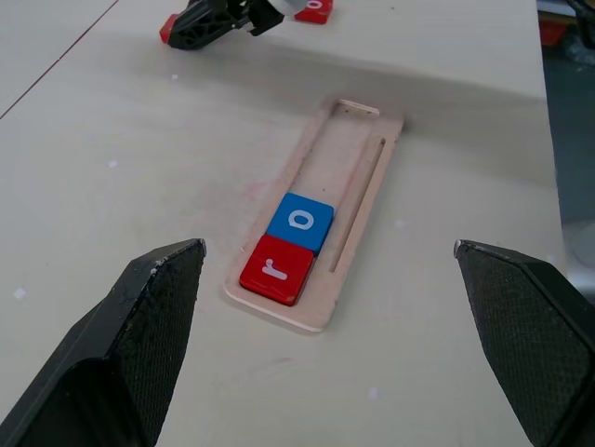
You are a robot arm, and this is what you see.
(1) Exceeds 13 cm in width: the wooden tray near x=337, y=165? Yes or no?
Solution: no
